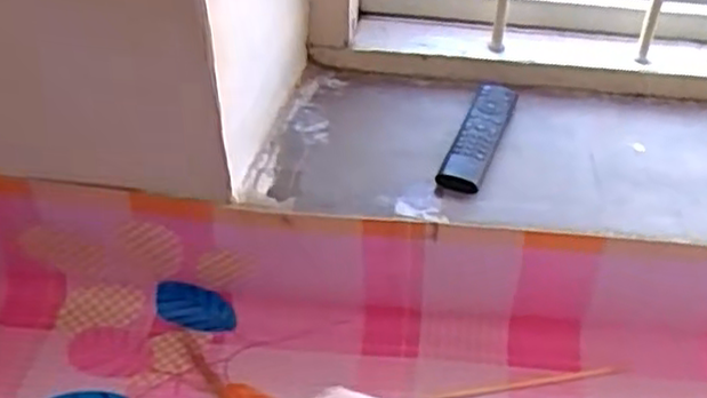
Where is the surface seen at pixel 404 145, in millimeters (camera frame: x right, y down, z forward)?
(54, -55, 831)

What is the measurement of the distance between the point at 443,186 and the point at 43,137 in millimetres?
373

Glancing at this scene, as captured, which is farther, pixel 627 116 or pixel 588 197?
pixel 627 116

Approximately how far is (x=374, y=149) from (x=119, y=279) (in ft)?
0.954

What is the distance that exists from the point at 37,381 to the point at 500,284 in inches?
17.85

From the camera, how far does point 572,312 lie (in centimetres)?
81.0

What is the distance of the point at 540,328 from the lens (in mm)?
824

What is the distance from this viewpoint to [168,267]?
85.9 cm

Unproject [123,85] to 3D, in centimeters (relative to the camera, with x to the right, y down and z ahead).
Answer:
(-19.9, -10.2, 74.8)

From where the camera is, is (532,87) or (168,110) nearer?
(168,110)

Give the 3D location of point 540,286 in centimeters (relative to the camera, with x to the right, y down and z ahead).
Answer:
(18.6, 8.7, 79.2)

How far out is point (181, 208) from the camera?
2.622ft

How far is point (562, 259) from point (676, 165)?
165 millimetres

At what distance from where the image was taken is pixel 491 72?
0.898m

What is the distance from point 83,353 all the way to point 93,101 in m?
0.260

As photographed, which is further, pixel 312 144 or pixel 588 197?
pixel 312 144

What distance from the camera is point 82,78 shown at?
2.467 feet

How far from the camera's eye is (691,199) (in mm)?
757

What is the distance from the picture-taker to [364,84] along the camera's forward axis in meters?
0.915

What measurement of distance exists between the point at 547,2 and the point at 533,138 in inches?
7.47

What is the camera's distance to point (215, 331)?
86.9 centimetres
